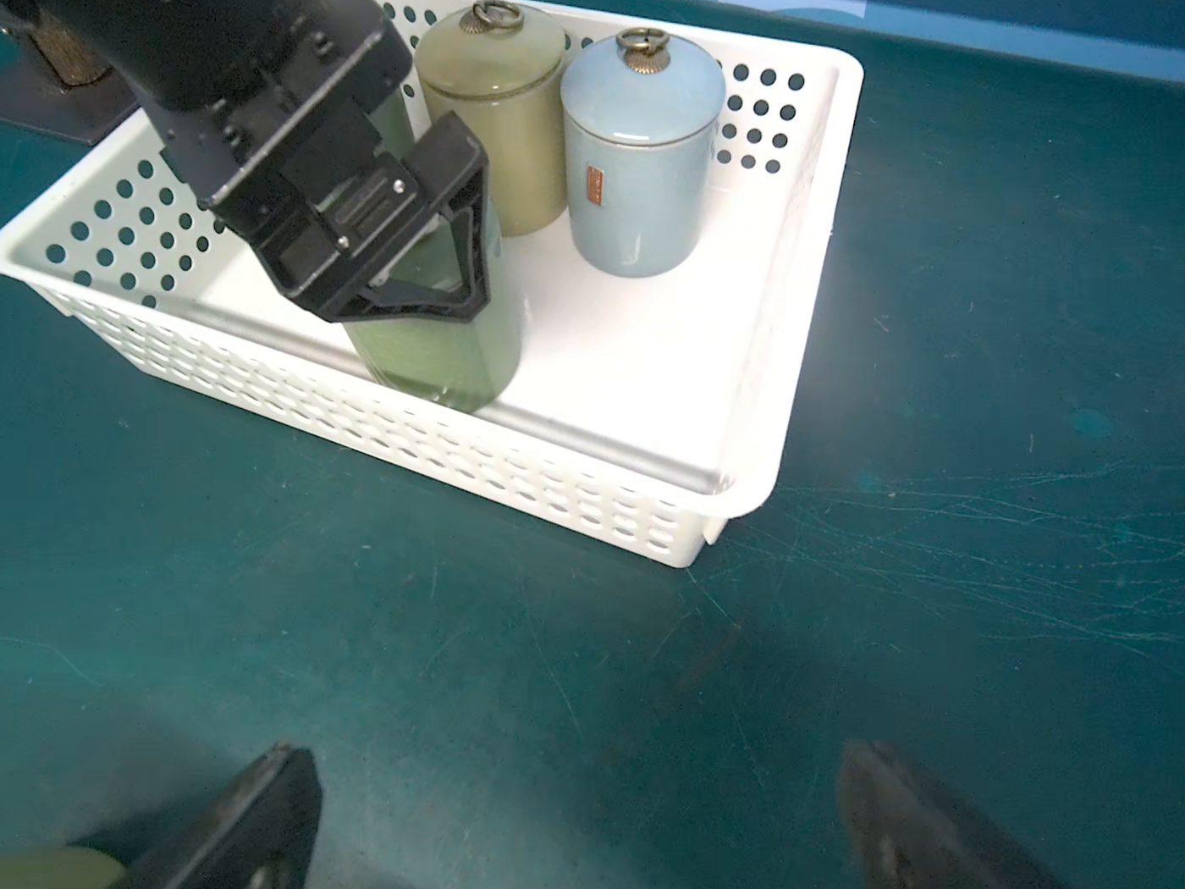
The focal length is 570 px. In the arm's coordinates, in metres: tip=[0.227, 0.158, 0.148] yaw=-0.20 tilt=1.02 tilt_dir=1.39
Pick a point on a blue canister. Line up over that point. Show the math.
Blue canister: at (645, 84)
Spot straight below the gripper: (584, 820)
Error right in the picture ~ 0.033 m
Error up in the picture ~ 0.275 m
Picture right, in the arm's axes = (cos(yaw), sin(yaw)) = (cos(-0.20), sin(-0.20)) = (0.980, -0.199)
Picture up, in the arm's axes = (-sin(yaw), cos(yaw)) = (0.199, 0.980)
Move = error right * picture right + error up * picture up = 0.033 * (0.980, -0.199) + 0.275 * (0.199, 0.980) = (0.087, 0.263) m
Target = tip + move = (0.227, 0.158) + (0.087, 0.263) = (0.314, 0.421) m
Length of the move = sqrt(0.087**2 + 0.263**2) = 0.277 m
Lined up already (within 0.02 m)? 0.277 >= 0.02, so no
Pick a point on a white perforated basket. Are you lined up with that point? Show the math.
White perforated basket: at (628, 440)
Spot straight below the gripper: (584, 820)
Error right in the picture ~ 0.025 m
Error up in the picture ~ 0.156 m
Picture right, in the arm's axes = (cos(yaw), sin(yaw)) = (cos(-0.20), sin(-0.20)) = (0.980, -0.199)
Picture up, in the arm's axes = (-sin(yaw), cos(yaw)) = (0.199, 0.980)
Move = error right * picture right + error up * picture up = 0.025 * (0.980, -0.199) + 0.156 * (0.199, 0.980) = (0.056, 0.148) m
Target = tip + move = (0.227, 0.158) + (0.056, 0.148) = (0.283, 0.306) m
Length of the move = sqrt(0.056**2 + 0.148**2) = 0.158 m
Lined up (within 0.02 m)? 0.158 >= 0.02, so no
